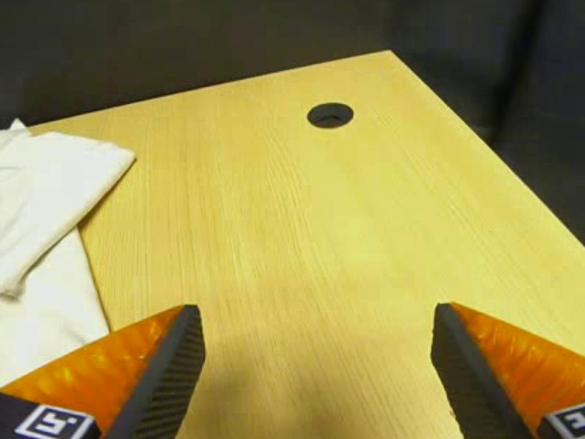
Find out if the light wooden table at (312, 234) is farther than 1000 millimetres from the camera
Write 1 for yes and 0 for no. 0
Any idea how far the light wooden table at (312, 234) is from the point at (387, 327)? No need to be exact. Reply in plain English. Just about 121 millimetres.
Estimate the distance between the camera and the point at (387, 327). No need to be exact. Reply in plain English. That's 334 millimetres.
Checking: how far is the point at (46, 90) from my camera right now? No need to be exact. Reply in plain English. The camera is 536 millimetres from the point at (46, 90).
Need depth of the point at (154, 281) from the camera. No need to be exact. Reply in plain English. It's 385 millimetres away.
